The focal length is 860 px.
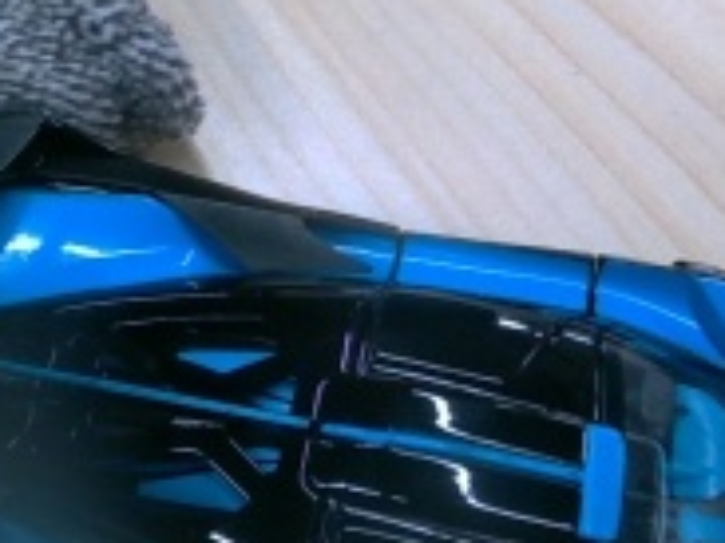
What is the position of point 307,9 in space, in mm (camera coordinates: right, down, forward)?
(-10, -49, 160)

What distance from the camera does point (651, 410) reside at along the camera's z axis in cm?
9.7

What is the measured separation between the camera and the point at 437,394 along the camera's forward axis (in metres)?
0.090

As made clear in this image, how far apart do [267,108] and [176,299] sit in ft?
0.191

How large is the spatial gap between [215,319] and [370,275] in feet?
0.062

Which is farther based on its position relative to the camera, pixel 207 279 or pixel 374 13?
pixel 374 13

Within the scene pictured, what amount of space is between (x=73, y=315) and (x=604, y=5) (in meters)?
0.112

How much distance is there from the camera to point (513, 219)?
13.9cm

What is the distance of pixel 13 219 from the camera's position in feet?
0.342

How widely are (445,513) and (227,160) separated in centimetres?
8.0

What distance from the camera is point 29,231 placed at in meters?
0.104

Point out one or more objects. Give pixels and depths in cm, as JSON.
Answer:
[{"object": "toy car", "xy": [394, 453], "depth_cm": 8.7}]

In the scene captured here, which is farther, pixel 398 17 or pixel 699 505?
pixel 398 17

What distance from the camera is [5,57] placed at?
12.0 cm

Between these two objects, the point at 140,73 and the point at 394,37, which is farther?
the point at 394,37

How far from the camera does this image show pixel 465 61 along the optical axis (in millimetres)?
154

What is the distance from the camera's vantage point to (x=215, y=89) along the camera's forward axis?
152 mm

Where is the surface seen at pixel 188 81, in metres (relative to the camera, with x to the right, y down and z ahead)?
(-0.026, -0.028, 0.128)
